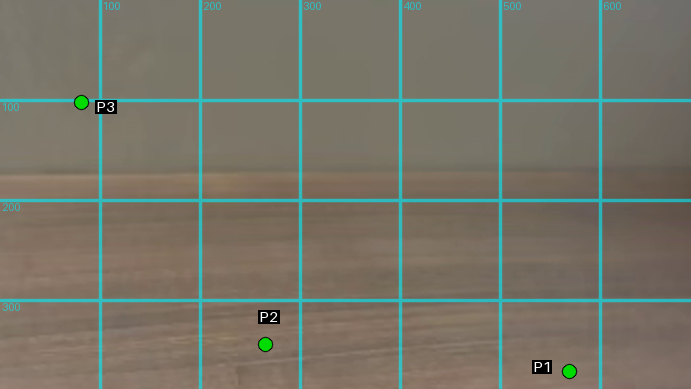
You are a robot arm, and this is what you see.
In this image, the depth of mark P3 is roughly 56.3 centimetres.
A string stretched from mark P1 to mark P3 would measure 43.2 centimetres.
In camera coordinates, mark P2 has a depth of 39.7 centimetres.
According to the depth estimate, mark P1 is 42.2 centimetres from the camera.
